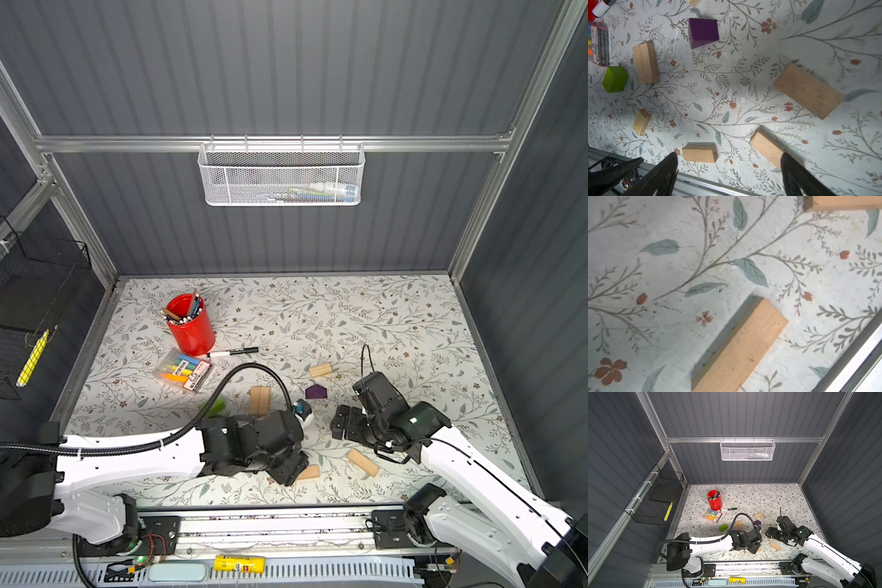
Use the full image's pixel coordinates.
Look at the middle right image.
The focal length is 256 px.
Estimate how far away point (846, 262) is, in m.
0.205
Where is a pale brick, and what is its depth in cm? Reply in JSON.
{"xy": [739, 355], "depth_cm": 17.3}
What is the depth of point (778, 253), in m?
0.195
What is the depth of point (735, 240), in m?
0.189
